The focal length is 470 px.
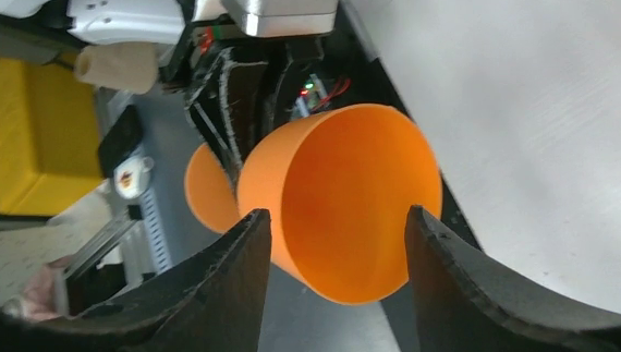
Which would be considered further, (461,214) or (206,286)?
(461,214)

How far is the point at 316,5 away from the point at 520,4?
0.327 metres

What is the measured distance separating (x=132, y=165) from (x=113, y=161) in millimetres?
88

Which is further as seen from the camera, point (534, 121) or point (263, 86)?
point (534, 121)

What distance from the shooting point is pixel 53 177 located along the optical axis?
2266 millimetres

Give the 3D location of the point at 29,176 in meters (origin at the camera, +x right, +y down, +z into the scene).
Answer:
(-1.273, -0.002, 2.220)

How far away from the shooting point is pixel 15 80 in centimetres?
241.1

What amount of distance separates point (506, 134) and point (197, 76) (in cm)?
30.2

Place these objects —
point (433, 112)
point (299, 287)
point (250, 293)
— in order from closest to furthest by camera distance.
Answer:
point (250, 293) → point (433, 112) → point (299, 287)

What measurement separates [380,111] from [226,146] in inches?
4.74

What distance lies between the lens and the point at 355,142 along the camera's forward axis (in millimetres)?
242

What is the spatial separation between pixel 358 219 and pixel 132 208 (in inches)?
26.35

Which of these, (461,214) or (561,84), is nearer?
(561,84)

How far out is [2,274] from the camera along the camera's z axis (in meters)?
2.387

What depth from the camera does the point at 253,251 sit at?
0.119m

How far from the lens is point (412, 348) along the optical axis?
19.16 inches

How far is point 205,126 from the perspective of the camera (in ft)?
1.016

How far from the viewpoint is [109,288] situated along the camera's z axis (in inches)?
34.56

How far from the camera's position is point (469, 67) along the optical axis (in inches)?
18.43

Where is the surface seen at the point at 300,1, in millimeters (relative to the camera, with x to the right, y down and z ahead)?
(-4, -73, 194)

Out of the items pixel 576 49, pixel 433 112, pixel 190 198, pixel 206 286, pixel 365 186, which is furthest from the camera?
pixel 433 112

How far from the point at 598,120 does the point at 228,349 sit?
405 millimetres

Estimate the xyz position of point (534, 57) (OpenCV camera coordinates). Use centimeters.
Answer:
(21.2, -11.2, 42.7)
